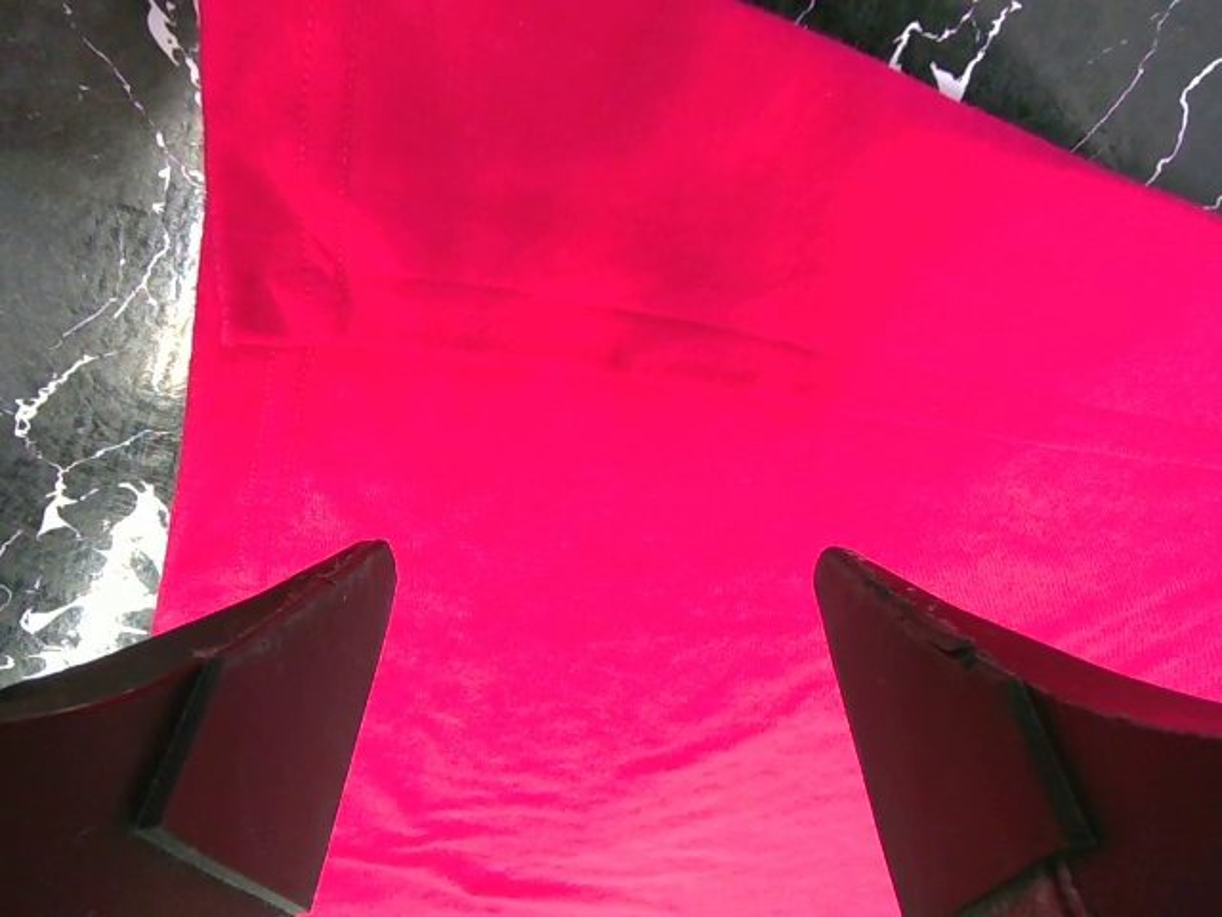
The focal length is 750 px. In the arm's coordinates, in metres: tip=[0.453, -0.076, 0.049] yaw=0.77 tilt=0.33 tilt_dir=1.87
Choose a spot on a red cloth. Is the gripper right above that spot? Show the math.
Red cloth: pixel (617, 306)
Going straight down, the gripper lands at: (584, 468)
Error right in the image ≈ 0.007 m
Error up in the image ≈ 0.040 m
Image right, in the arm's axes = (cos(yaw), sin(yaw)) = (cos(0.77), sin(0.77)) = (0.718, 0.696)
Image up, in the arm's axes = (-sin(yaw), cos(yaw)) = (-0.696, 0.718)
Move = error right · image right + error up · image up = 0.007 · (0.718, 0.696) + 0.040 · (-0.696, 0.718) = (-0.023, 0.034) m
New position = tip + move = (0.453, -0.076) + (-0.023, 0.034) = (0.430, -0.042) m
Distance to move = √((-0.023)² + 0.034²) = 0.041 m
Lined up (within 0.02 m)? 0.041 ≥ 0.02, so no
